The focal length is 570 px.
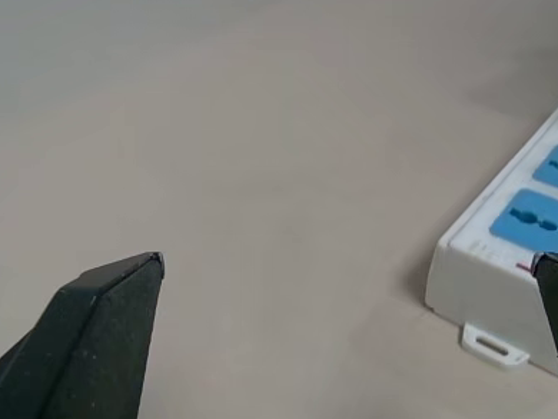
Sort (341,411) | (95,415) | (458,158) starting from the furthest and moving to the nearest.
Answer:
(458,158)
(341,411)
(95,415)

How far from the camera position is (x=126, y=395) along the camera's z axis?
8.2 cm

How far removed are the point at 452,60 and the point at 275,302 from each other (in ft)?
0.815

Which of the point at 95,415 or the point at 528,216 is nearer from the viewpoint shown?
the point at 95,415

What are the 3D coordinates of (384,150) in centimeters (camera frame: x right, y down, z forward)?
(5.3, -3.0, 28.7)

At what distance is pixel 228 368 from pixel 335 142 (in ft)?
0.486

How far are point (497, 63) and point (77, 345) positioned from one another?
1.206ft

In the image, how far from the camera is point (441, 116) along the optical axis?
1.038 ft

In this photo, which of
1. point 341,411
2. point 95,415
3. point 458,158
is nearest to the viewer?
point 95,415

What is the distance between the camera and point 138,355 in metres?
0.088

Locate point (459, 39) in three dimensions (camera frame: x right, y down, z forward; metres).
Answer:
(0.130, -0.123, 0.408)

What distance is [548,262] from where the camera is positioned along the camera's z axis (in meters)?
0.100

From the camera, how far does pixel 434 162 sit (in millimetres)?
279

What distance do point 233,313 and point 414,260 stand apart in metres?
0.075

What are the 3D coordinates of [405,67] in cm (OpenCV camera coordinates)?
(8.2, -9.1, 36.7)

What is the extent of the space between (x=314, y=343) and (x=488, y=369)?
0.058 m

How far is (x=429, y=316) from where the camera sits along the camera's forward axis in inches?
7.88

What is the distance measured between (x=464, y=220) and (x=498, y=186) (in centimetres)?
2.7

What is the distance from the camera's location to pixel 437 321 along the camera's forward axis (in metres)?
0.199

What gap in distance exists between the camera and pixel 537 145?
0.235 m

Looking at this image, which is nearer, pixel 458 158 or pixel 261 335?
pixel 261 335

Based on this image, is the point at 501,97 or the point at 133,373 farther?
the point at 501,97

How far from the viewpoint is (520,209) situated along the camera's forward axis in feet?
0.655
